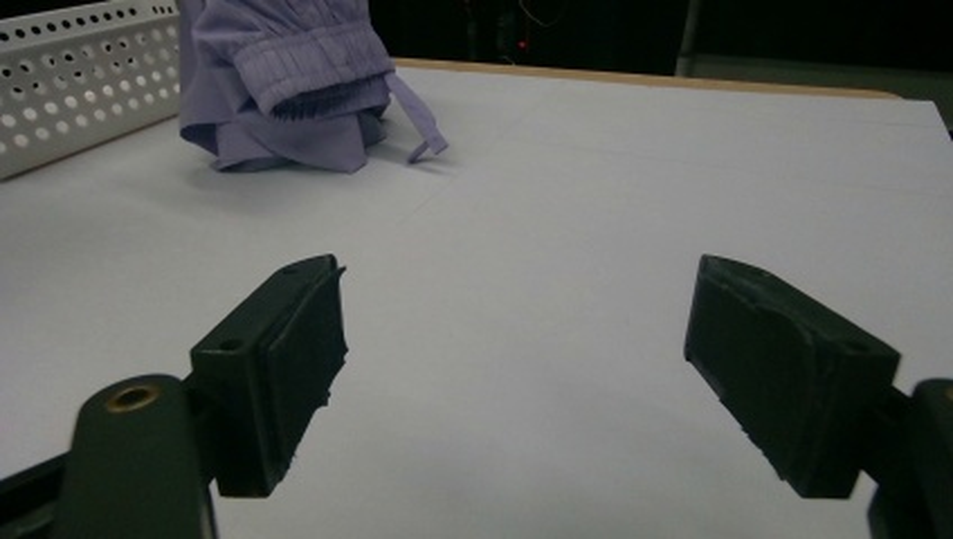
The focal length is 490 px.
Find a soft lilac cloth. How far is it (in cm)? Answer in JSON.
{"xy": [288, 77], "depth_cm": 29.1}
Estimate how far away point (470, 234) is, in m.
0.264
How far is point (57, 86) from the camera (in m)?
0.371
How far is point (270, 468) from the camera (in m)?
0.069
